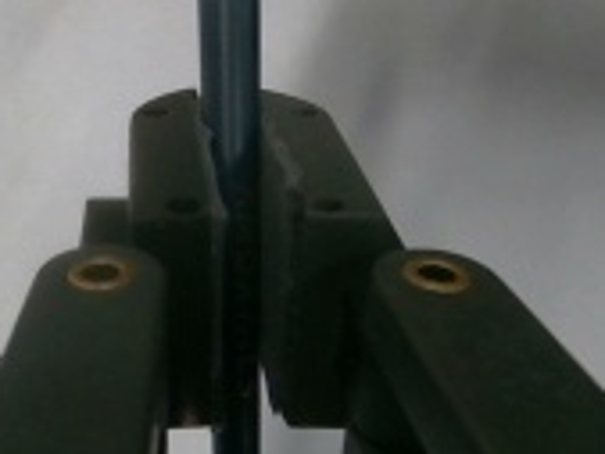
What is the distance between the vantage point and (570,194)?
0.707 feet

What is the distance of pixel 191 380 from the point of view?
0.285ft

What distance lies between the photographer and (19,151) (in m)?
0.191

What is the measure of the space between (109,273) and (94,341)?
0.040ft

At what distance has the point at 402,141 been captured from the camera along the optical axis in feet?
0.706

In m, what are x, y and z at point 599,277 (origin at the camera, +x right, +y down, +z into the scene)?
(0.071, 0.012, 0.203)

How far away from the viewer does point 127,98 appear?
20.6 cm

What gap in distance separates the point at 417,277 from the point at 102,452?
3.8 cm

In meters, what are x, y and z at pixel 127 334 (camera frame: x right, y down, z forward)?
(-0.015, 0.009, 0.066)

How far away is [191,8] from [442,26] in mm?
75

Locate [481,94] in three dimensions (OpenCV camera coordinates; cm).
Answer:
(4.9, -3.7, 23.0)

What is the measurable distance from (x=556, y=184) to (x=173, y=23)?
114 millimetres

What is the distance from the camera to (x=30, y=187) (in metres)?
0.186

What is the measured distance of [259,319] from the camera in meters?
0.096

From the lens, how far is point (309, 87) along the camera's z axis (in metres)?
0.219

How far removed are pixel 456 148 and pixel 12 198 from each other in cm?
11.7

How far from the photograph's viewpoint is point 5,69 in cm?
20.5

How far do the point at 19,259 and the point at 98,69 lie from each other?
0.205ft
